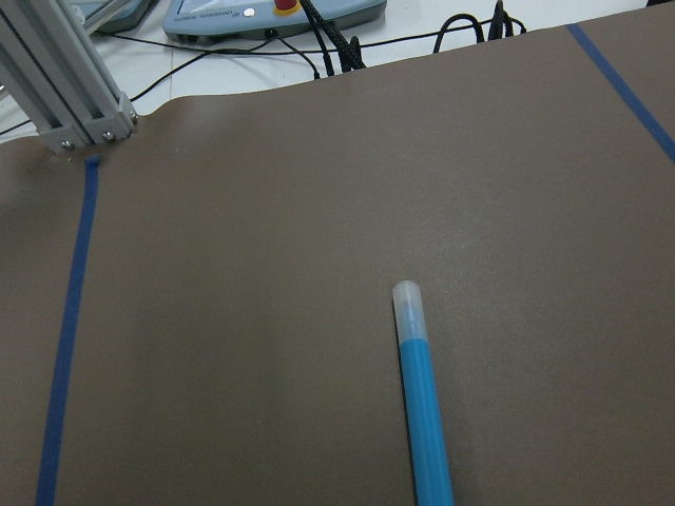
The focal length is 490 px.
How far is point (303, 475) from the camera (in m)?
0.235
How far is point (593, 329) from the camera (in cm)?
25.8
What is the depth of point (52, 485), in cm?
24.9
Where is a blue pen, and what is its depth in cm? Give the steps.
Location: (425, 427)
Endpoints: (405, 396), (435, 392)
Span in the image = √((435 − 405)² + (396 − 392)²) = 30 px
Actual span ≈ 1.5 cm
Depth = focal length × actual span ÷ span in the image = 490 × 1.5 ÷ 30 = 24.5 cm
